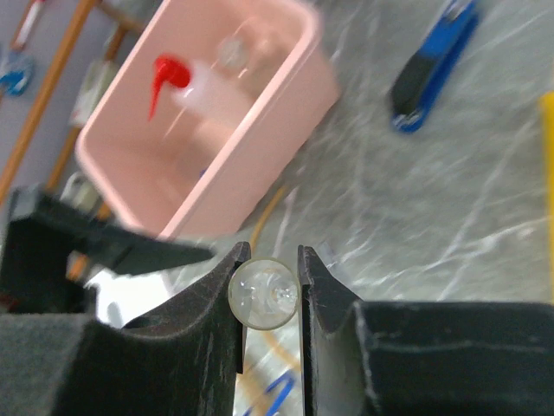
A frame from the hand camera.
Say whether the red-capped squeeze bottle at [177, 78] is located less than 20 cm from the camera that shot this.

No

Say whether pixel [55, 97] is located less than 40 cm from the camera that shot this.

No

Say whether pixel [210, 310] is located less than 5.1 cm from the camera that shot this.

No

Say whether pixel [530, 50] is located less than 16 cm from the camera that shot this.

No

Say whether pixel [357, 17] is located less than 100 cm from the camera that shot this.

Yes

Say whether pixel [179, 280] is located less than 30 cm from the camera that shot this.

No

